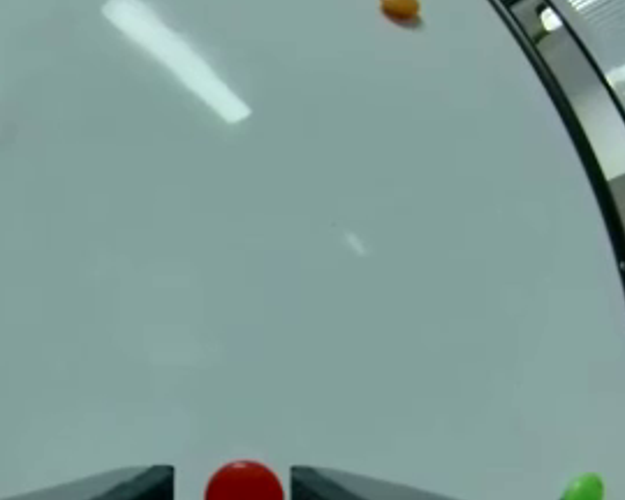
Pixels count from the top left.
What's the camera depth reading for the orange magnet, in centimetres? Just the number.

22.3

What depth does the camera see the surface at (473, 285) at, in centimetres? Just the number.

16.2

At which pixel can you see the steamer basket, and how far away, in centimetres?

no steamer basket in view

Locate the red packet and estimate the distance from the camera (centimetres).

not in frame

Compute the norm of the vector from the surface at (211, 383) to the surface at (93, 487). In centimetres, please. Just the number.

6.5

